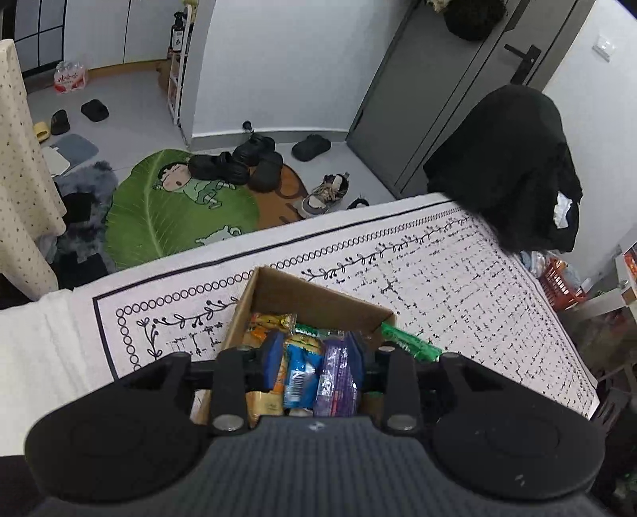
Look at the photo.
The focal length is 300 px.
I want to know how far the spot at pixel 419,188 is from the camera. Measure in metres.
Close to 1.296m.
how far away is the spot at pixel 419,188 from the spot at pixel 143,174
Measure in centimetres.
Approximately 120.2cm.
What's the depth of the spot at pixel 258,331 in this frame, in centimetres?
That's 30.8cm.
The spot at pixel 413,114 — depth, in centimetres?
I'd estimate 120.2cm.
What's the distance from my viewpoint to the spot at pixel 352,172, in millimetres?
1426mm or so.
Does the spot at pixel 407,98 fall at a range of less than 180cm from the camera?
Yes
